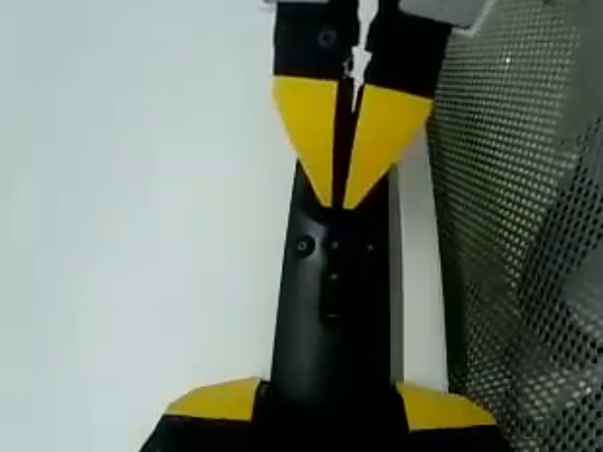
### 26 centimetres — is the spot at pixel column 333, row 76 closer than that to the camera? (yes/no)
yes

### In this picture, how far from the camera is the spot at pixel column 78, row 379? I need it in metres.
0.137 metres from the camera.

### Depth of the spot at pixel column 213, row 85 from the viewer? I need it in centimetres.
Roughly 21.4 centimetres from the viewpoint.

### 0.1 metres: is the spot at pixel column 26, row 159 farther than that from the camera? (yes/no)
yes

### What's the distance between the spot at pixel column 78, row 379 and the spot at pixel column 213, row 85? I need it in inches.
It's about 6.5 inches.

